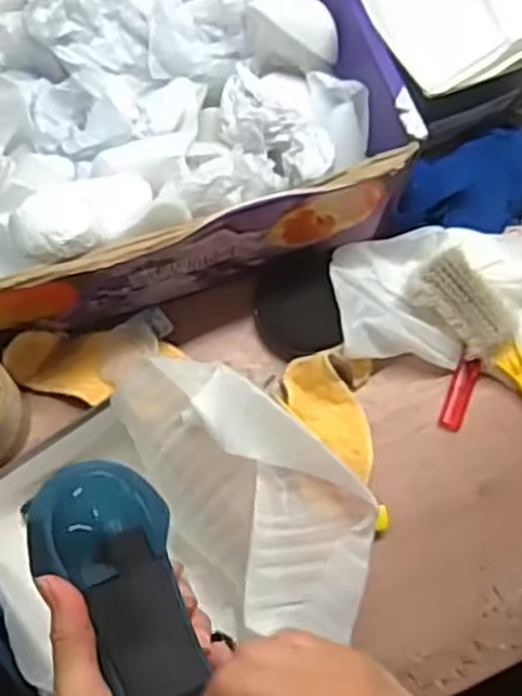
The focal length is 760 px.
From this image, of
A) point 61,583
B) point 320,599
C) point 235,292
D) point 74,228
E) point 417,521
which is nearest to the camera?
point 61,583

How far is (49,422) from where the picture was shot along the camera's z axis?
2.151 ft

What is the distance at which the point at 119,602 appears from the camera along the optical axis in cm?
34.3

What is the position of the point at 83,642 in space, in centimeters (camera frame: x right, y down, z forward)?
(-8.0, 13.3, 32.8)

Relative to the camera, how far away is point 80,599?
13.15 inches

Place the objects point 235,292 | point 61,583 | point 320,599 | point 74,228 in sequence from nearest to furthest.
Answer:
point 61,583 → point 320,599 → point 74,228 → point 235,292

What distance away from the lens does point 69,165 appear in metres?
0.669

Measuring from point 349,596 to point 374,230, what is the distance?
0.340 m

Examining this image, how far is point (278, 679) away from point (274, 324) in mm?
413

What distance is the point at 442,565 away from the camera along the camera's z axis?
0.633m

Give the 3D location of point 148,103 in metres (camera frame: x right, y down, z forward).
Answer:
(-0.099, -0.208, 0.664)

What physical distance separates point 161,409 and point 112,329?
0.130m

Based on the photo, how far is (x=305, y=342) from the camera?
2.186ft

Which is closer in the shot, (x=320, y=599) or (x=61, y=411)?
(x=320, y=599)

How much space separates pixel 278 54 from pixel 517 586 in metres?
0.492

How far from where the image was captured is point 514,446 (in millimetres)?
671

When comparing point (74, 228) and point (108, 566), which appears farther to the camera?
point (74, 228)

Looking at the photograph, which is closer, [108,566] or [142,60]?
[108,566]

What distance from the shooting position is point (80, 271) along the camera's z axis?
1.825ft

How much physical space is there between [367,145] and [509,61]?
0.688 ft

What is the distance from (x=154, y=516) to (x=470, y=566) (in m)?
0.358

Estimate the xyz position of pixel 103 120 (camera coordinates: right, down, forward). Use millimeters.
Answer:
(-138, -194, 663)

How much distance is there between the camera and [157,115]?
0.652 meters
